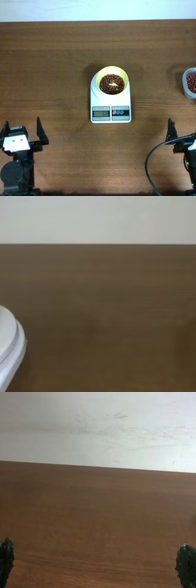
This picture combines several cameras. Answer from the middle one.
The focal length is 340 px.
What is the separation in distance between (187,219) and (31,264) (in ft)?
0.927

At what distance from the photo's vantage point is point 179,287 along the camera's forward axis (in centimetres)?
47.5

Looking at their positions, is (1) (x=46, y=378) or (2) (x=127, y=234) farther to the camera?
(2) (x=127, y=234)

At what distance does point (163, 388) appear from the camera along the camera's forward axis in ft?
1.050

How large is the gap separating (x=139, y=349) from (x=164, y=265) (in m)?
0.206

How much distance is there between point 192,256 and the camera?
1.832ft

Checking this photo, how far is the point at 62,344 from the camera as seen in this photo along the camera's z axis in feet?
1.299

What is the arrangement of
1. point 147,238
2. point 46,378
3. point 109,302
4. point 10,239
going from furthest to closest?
point 10,239
point 147,238
point 109,302
point 46,378

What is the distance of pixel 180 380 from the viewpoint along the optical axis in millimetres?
326

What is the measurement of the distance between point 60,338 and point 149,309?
0.118m

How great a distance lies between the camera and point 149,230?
606 millimetres

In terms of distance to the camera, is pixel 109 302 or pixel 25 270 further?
pixel 25 270

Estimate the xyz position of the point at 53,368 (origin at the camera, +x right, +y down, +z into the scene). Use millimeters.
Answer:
(-45, 78, 362)

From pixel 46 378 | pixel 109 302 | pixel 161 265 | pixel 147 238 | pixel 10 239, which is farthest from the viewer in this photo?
pixel 10 239

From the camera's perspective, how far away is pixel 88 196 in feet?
1.957

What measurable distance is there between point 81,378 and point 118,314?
11.6 cm

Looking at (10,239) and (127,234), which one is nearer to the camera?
(127,234)

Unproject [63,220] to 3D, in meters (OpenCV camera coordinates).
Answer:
(-0.062, -0.137, 0.630)

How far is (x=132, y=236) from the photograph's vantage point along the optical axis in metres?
0.619

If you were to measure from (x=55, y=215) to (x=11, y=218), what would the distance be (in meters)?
0.085

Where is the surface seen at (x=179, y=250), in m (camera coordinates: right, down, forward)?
(0.145, -0.078, 0.584)

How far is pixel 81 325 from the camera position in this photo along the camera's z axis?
42.2 centimetres

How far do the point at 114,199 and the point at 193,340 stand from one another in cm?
32.0
